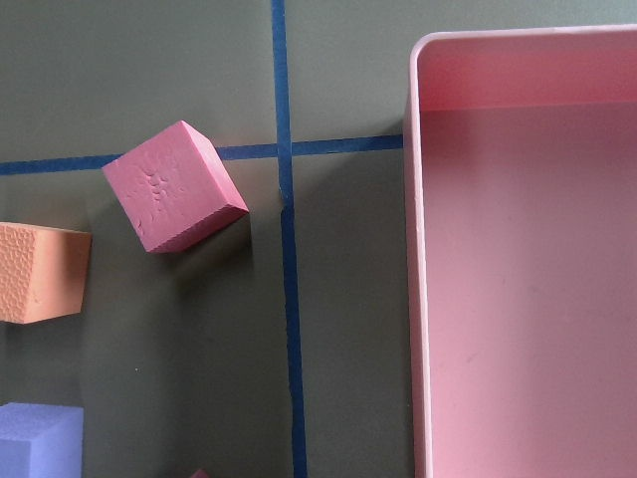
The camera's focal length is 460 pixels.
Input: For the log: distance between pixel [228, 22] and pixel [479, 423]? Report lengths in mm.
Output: ~347 millimeters.
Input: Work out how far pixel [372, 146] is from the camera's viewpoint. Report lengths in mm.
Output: ~339 millimeters.
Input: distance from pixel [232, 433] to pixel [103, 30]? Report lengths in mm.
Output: ~321 millimeters.
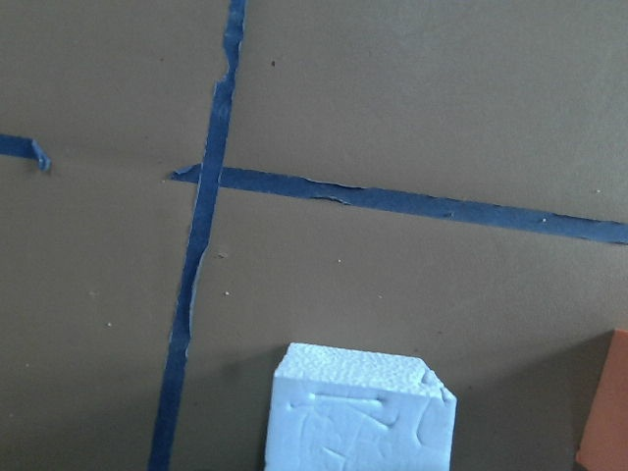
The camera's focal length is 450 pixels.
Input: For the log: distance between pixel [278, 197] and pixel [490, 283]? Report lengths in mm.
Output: ~104 millimeters.
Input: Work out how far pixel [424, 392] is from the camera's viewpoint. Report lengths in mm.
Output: ~144 millimeters.
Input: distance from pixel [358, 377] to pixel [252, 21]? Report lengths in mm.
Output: ~170 millimeters.
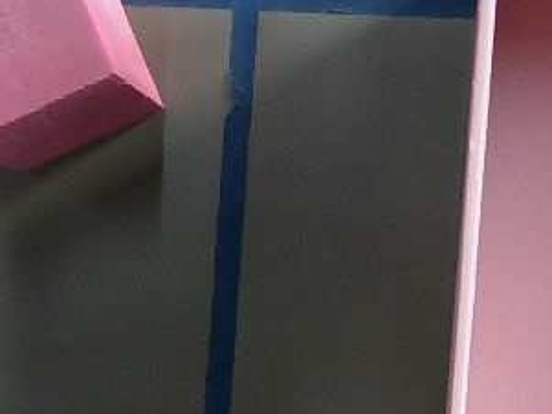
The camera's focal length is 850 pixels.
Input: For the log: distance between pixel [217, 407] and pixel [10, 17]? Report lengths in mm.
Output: ~155 millimeters.
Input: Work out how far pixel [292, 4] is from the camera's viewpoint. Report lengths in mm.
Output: ~325 millimeters.
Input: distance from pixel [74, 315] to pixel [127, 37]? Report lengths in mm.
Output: ~107 millimeters.
